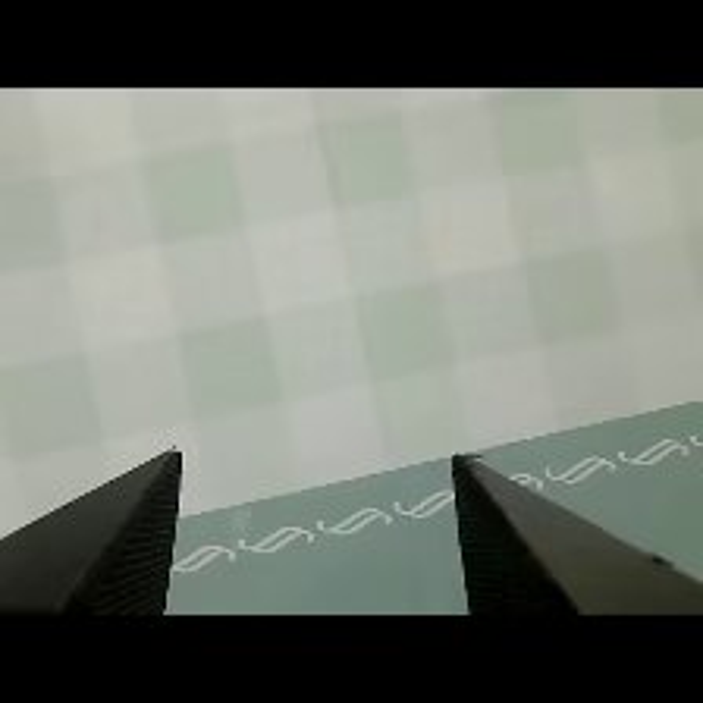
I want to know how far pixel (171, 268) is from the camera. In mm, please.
324 millimetres

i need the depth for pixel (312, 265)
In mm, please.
328 millimetres

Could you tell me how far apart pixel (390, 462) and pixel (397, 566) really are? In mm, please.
44 millimetres

